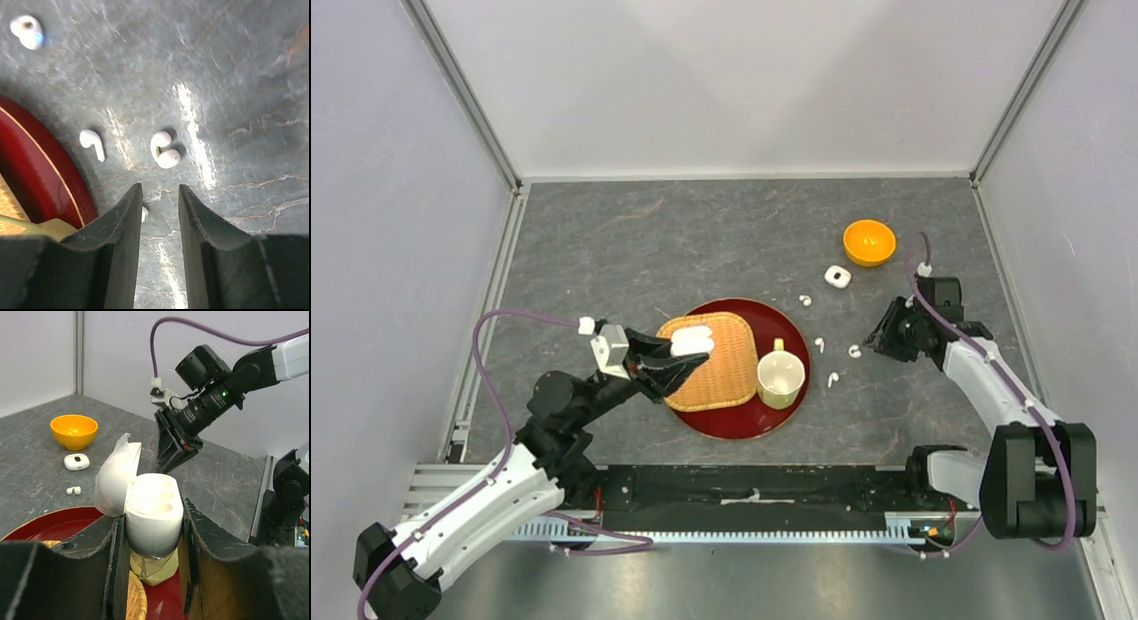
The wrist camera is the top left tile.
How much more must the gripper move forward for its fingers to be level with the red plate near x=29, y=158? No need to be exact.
0.10 meters forward.

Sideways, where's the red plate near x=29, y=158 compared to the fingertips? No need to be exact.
Maybe 0.15 meters to the left.

